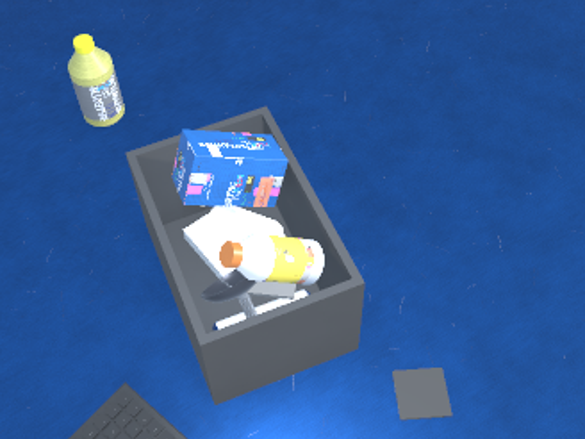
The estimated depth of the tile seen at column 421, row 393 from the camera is 103.6 cm.
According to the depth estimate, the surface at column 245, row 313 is 102.5 cm from the camera.
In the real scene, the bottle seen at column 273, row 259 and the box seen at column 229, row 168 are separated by 13.8 cm, point to point.
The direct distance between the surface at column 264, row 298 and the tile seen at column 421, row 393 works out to 24.1 cm.
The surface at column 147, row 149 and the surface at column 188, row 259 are 18.4 cm apart.
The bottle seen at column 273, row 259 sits 92.3 cm from the camera.
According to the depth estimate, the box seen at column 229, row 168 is 98.8 cm from the camera.
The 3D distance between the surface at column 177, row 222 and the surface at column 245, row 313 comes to 22.9 cm.
